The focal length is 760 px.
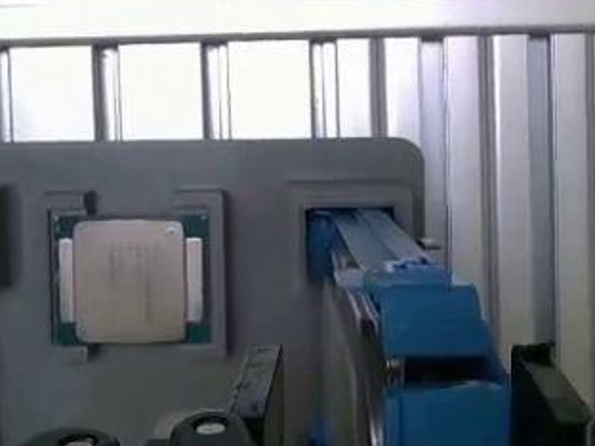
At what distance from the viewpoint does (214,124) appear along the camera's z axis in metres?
0.28

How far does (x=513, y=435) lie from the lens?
143mm

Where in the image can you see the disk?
(382, 254)

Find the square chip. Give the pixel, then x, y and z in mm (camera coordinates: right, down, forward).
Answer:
(126, 283), at (-58, 20, 263)

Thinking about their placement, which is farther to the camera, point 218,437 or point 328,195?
point 328,195

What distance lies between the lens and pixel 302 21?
272 mm

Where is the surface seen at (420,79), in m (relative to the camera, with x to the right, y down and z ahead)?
(0.046, -0.053, 0.275)

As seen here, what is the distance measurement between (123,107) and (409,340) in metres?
0.17

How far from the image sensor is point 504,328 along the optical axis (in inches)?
11.18

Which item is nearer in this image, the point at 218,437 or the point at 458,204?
the point at 218,437

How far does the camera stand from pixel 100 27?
271 mm

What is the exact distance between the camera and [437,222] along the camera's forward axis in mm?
280

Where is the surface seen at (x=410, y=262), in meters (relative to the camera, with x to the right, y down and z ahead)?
(0.026, 0.009, 0.171)

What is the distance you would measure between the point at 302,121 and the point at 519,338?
0.375 ft

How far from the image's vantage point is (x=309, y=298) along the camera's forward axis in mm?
275

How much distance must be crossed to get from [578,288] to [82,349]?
181mm

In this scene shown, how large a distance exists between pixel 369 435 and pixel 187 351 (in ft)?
0.46

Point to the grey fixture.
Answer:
(275, 176)

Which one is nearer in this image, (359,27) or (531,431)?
(531,431)

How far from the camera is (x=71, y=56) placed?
27.3cm
